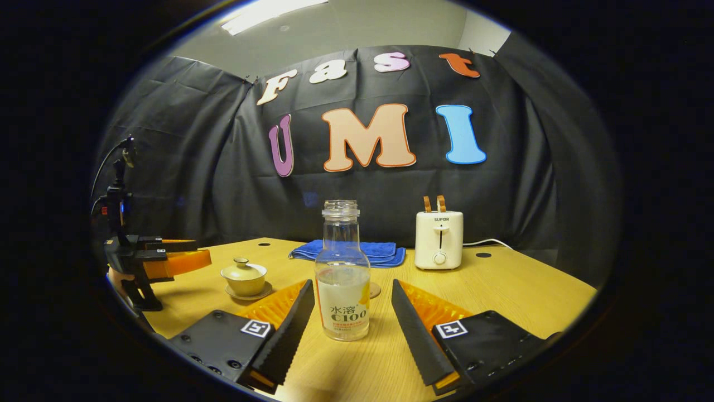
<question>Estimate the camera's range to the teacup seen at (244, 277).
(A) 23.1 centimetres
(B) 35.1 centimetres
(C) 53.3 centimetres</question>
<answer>(A)</answer>
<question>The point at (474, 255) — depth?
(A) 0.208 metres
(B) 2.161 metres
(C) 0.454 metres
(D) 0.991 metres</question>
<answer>(C)</answer>
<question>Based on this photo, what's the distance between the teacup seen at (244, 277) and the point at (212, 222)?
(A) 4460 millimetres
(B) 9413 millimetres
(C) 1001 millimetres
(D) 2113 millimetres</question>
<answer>(C)</answer>
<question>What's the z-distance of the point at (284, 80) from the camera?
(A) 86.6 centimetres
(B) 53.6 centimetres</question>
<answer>(A)</answer>
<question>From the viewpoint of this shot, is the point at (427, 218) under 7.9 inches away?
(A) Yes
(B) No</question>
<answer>(B)</answer>
